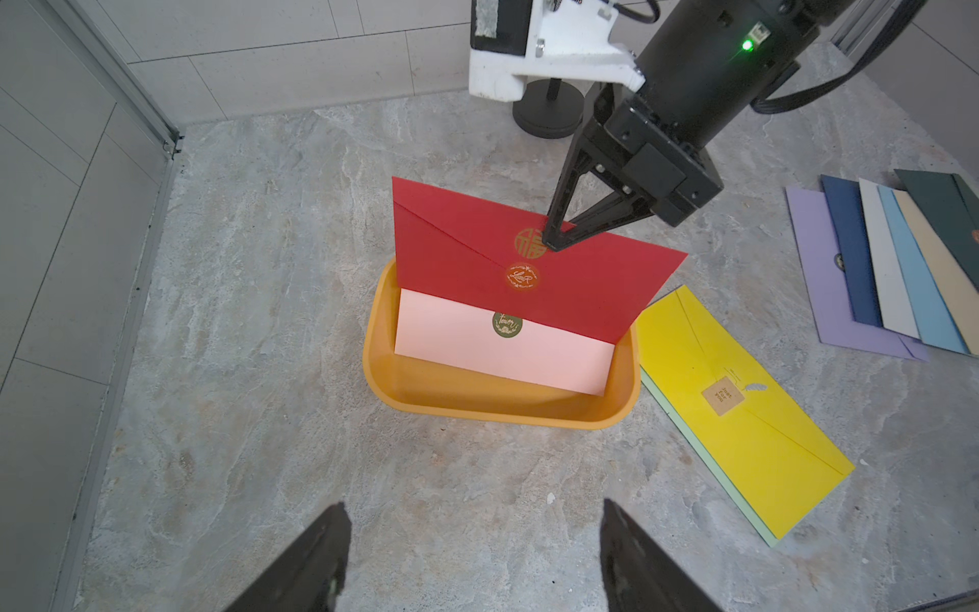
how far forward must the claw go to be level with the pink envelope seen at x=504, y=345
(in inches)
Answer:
About 9.2 inches, forward only.
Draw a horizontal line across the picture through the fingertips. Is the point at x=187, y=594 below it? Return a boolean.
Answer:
True.
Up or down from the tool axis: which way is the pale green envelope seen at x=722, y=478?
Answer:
You'd move down.
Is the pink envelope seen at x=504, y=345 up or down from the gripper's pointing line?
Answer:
It's down in the gripper's frame.
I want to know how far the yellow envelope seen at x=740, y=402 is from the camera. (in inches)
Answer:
13.4 inches, roughly.
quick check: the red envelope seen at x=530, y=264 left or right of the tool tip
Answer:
Going by the photo, right.
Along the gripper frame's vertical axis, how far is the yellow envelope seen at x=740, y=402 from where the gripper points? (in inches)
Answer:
Go 5.3 inches down.
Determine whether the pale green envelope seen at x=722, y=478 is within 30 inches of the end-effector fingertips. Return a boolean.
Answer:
true
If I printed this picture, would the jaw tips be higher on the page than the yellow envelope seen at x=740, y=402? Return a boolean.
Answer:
False.
